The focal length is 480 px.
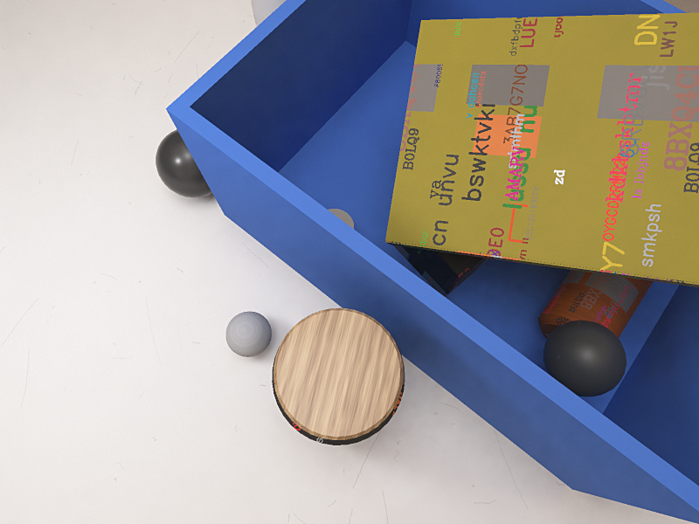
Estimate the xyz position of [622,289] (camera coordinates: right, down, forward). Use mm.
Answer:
(224, 23, 395)

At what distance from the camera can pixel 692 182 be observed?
274 millimetres

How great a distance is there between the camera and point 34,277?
1.502 ft

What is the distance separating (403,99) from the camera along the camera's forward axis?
0.525 metres

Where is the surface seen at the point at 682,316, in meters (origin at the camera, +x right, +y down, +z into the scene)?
(0.285, 0.047, 0.411)

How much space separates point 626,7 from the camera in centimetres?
36.7

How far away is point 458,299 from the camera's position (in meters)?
0.453

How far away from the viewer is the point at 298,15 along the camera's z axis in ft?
1.167

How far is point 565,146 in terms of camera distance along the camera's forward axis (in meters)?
0.298

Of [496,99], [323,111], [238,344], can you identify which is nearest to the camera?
[496,99]

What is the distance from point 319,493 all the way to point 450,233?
0.246 meters

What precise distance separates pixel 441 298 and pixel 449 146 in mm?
108

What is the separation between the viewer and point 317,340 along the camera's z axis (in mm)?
295

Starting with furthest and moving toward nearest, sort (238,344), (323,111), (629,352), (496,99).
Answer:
(323,111)
(629,352)
(238,344)
(496,99)

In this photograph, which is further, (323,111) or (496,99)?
(323,111)

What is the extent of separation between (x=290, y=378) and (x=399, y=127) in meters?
0.323

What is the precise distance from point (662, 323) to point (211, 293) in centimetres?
41.6

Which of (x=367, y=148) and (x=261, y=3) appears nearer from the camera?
(x=261, y=3)

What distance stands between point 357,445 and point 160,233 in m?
0.276

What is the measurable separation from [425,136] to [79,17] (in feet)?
1.565

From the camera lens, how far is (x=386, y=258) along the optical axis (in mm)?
288

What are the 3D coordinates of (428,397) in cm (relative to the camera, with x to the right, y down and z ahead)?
(7.0, 12.1, 42.8)

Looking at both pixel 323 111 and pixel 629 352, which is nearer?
pixel 629 352
